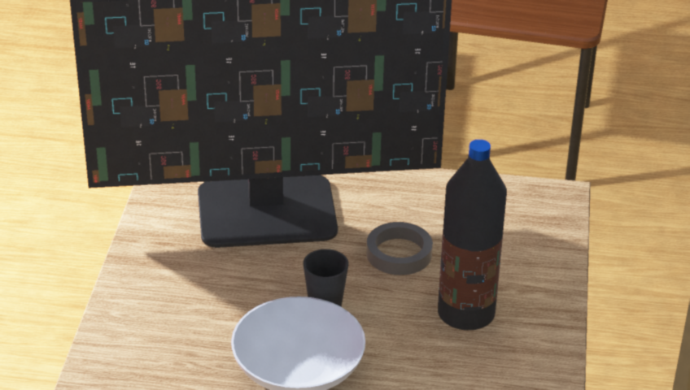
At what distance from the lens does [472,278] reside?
2.400m

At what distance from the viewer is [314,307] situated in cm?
244.1

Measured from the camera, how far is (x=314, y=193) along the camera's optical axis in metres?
2.707

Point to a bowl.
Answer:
(298, 344)

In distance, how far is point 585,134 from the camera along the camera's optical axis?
4.462 m

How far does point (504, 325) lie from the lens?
97.38 inches

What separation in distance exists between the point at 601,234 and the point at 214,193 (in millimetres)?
1660

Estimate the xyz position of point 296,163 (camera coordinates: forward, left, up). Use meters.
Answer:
(2.623, 0.077, 0.050)

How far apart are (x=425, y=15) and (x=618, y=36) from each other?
8.153 ft

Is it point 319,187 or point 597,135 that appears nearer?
point 319,187

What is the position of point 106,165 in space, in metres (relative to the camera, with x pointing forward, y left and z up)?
(2.581, 0.374, 0.047)

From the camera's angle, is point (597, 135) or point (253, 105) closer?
point (253, 105)

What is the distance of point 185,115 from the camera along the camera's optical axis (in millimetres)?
2542

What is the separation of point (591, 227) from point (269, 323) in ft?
6.106

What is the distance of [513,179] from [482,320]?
0.381m

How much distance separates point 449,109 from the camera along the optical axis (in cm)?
454.7

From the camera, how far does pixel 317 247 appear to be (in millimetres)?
2613

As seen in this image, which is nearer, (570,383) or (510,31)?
(570,383)
